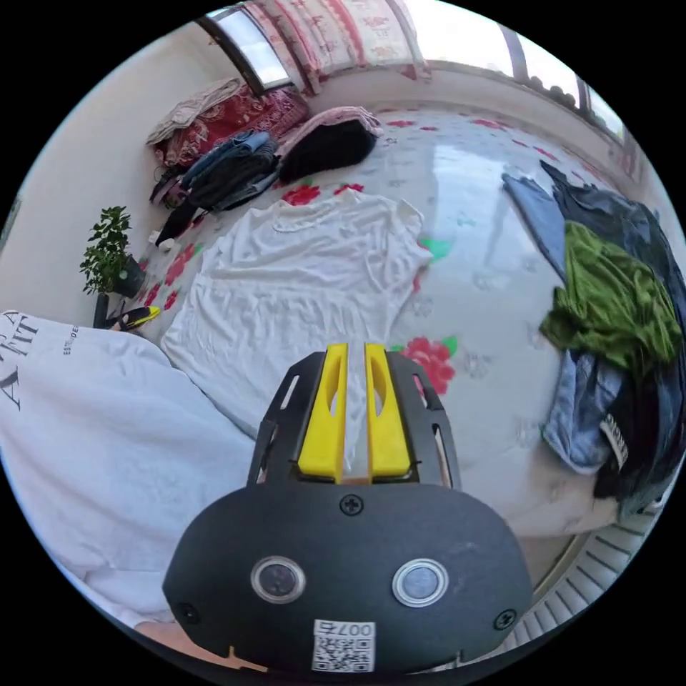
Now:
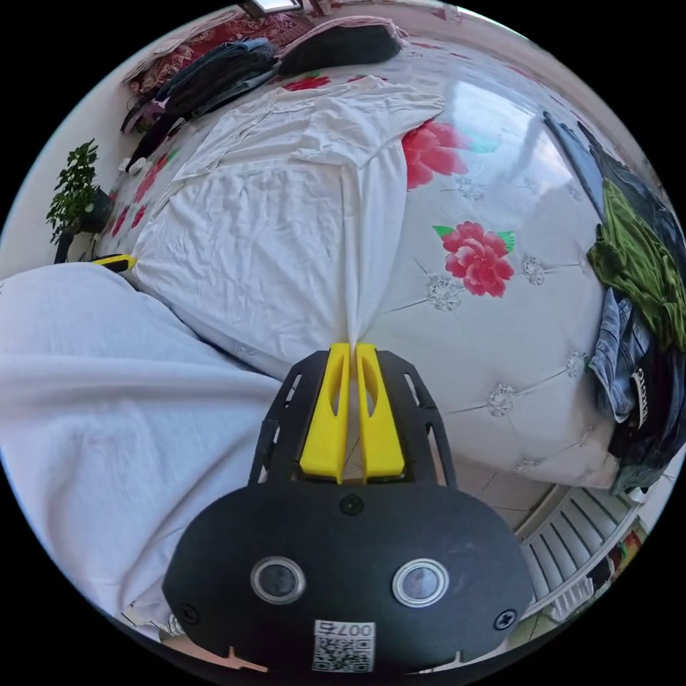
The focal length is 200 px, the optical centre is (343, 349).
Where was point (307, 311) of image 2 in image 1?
hidden
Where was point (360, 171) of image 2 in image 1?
[342, 303]
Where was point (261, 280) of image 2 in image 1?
[272, 387]
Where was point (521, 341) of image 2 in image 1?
[464, 426]
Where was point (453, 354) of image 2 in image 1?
hidden
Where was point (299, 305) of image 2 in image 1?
hidden
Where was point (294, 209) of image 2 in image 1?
[293, 333]
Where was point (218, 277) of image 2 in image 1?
[240, 379]
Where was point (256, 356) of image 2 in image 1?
hidden
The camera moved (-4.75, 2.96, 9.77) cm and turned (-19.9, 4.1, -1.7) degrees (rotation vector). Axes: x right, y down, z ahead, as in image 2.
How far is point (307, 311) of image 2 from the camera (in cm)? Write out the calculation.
Same point in image 1: hidden, so can't triangulate
Depth ≈ 21.3 cm
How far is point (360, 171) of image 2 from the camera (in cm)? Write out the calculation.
Same point in image 1: (342, 303)
Lens distortion: too large to triangulate
Depth ≈ 18.2 cm
